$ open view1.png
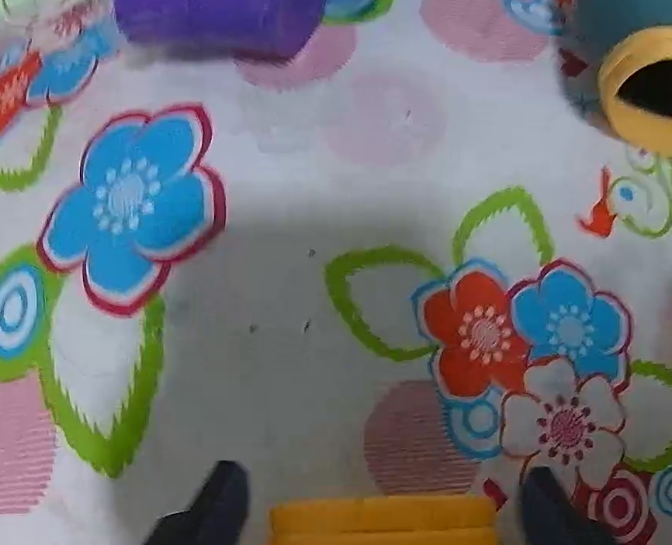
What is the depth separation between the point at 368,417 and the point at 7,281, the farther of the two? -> 3.7 centimetres.
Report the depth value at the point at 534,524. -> 8.9 centimetres.
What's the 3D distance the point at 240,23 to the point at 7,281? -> 13.9 centimetres.
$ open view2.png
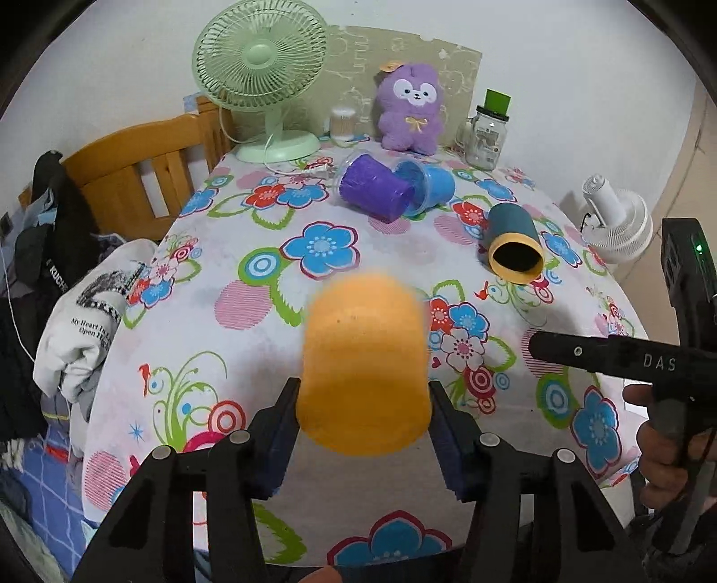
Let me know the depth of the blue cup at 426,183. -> 29.2 centimetres.
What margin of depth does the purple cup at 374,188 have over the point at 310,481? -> 13.1 centimetres.
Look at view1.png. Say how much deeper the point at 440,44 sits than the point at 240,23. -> 2.7 centimetres.
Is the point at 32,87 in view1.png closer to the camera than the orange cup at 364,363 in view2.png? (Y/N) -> N.
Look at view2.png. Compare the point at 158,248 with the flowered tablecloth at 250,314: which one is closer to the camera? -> The flowered tablecloth at 250,314.
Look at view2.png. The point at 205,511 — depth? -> 12.6 centimetres.
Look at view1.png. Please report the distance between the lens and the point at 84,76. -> 21.2 centimetres.
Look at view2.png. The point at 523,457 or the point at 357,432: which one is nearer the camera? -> The point at 523,457.
